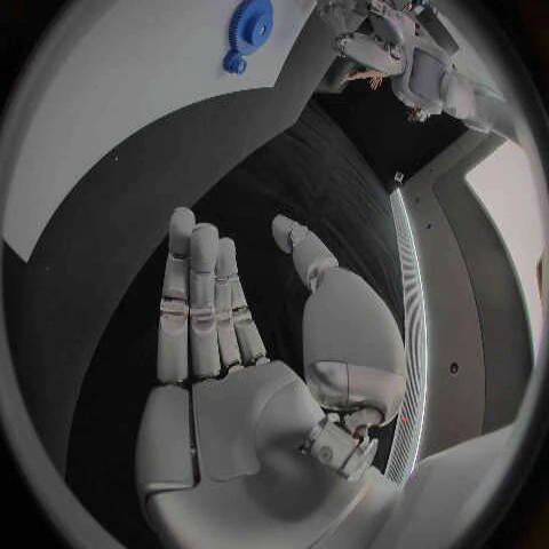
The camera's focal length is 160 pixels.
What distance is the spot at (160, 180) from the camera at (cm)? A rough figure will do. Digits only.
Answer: 16
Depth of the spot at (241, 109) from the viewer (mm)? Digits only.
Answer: 210
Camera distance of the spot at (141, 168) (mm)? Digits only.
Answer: 114
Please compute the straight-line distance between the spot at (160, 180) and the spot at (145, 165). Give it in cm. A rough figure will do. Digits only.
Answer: 4
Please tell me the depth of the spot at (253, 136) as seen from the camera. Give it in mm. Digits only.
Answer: 347
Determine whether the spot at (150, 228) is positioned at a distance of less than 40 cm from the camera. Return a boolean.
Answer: true
